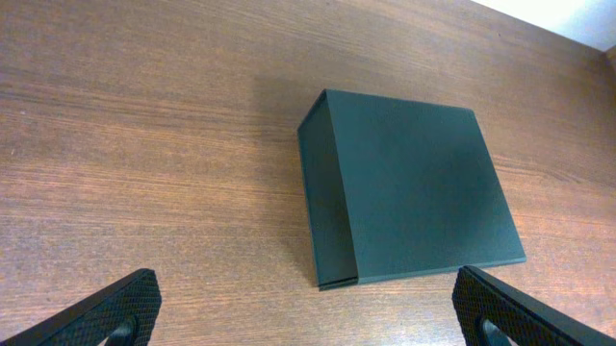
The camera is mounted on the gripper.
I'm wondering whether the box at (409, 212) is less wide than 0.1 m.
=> No.
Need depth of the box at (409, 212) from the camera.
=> Roughly 0.283 m.
